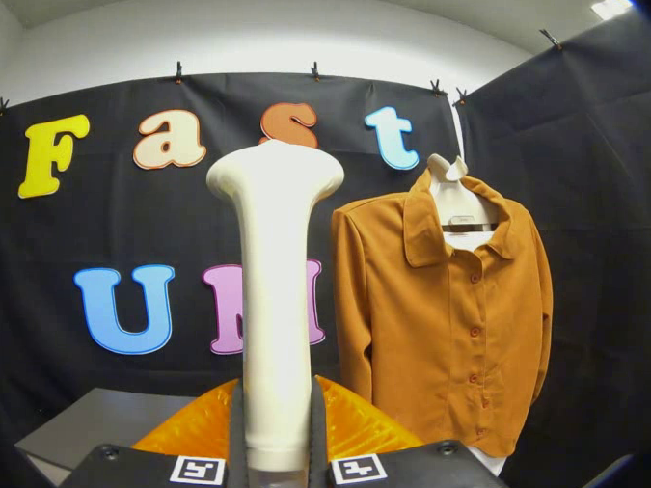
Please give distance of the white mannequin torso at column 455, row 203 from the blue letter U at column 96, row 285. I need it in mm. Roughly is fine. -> 971
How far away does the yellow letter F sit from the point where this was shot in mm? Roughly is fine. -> 841
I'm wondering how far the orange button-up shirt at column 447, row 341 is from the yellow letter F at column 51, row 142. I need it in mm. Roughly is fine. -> 1282
